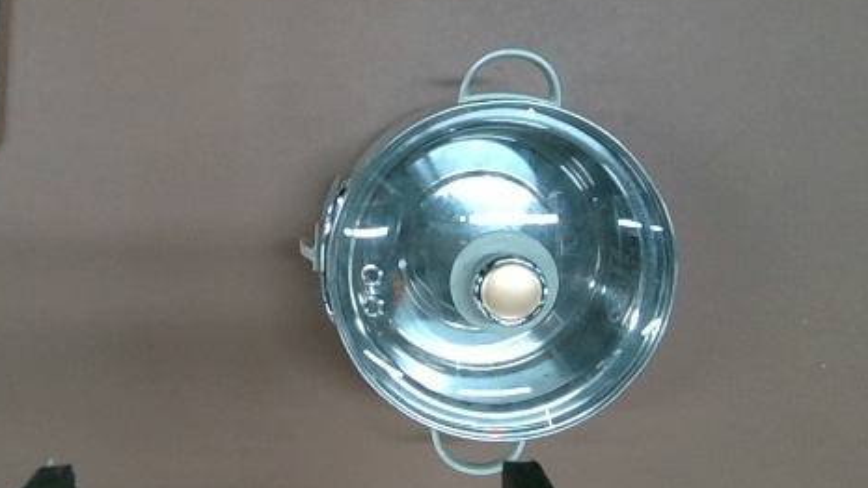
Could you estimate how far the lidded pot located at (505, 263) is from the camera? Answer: 45.6 cm
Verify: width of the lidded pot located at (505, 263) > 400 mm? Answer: No
